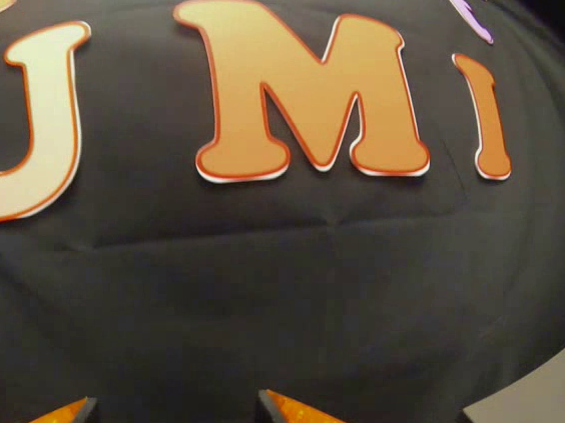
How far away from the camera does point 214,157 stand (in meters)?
0.412

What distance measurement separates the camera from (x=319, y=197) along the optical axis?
46.3 cm

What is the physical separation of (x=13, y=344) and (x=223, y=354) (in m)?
0.359

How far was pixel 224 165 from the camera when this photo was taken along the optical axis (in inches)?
16.40

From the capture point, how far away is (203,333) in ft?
1.432

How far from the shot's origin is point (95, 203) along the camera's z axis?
0.379m

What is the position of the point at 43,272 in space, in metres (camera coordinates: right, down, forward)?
(-0.332, 0.089, 0.365)

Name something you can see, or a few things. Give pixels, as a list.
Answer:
- pale flat panel (557, 399)

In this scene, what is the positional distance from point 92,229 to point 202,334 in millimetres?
237

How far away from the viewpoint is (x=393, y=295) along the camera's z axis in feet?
1.722

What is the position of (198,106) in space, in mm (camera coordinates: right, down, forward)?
(-98, -161, 403)

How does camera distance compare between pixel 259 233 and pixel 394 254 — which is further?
pixel 394 254

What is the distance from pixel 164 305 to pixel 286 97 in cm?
37.4

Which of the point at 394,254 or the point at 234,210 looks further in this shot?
the point at 394,254

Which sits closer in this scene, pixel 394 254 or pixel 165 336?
pixel 165 336

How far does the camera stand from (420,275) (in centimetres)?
54.1

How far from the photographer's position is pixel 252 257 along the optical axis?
44.4 centimetres

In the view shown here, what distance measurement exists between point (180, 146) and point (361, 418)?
67.4 centimetres
